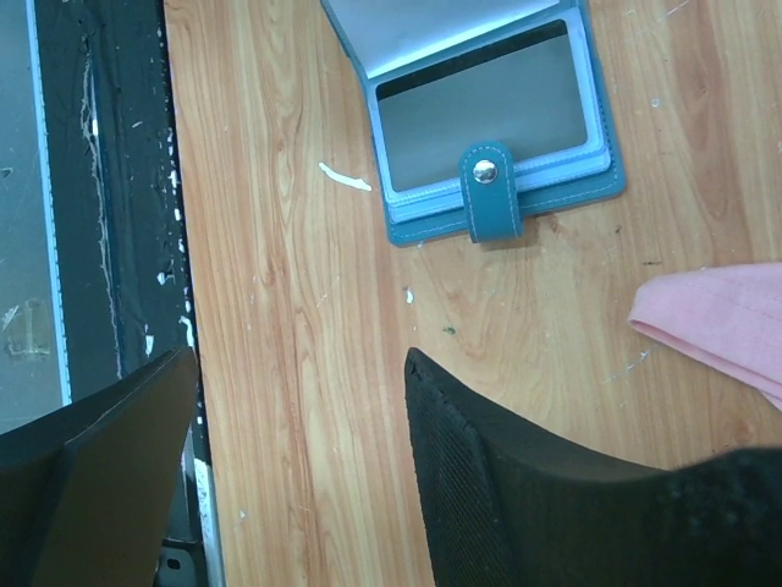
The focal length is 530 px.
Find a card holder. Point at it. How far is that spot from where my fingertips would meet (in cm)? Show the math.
Where the fingertips would meet: at (294, 359), depth ≈ 14.9 cm
Card holder: at (494, 82), depth ≈ 22.9 cm
Forward = object depth - fingertip depth = 22.9 - 14.9 = 8.0 cm
Right of the fingertips ≈ 8.4 cm
Down from the fingertips ≈ -11.0 cm
Total distance = √(forward² + right² + down²) = √(8.0² + 8.4² + (-11.0)²) = 16.0 cm
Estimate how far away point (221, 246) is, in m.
0.315
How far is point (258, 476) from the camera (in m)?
0.304
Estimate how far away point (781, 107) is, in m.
0.192
